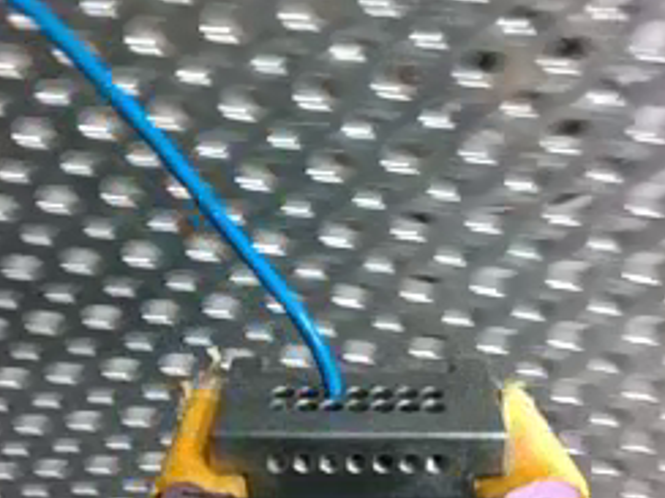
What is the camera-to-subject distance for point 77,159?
0.767ft

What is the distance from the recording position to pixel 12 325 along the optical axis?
264mm

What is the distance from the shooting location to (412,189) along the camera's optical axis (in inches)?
8.63

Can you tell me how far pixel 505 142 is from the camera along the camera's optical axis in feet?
0.687

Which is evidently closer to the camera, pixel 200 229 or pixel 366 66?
pixel 366 66

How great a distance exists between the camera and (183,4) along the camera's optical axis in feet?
0.679

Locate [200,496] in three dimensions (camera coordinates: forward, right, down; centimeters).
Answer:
(11.3, -1.8, 3.5)

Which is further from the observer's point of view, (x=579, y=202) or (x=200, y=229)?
(x=200, y=229)

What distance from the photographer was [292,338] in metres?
0.248

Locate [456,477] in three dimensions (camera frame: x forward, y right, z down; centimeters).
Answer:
(11.4, 1.8, 3.2)

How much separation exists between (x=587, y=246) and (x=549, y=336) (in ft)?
0.100

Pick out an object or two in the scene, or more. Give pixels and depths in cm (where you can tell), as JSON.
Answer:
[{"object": "dark grey connector", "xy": [363, 442], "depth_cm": 11.3}, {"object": "blue cable", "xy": [173, 159]}]

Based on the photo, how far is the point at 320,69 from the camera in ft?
0.684

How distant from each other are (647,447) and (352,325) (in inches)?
3.85

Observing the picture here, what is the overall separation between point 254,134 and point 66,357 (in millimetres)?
104

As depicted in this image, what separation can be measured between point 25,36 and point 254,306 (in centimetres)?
9.5

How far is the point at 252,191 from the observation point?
227 mm

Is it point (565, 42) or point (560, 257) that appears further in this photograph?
point (560, 257)
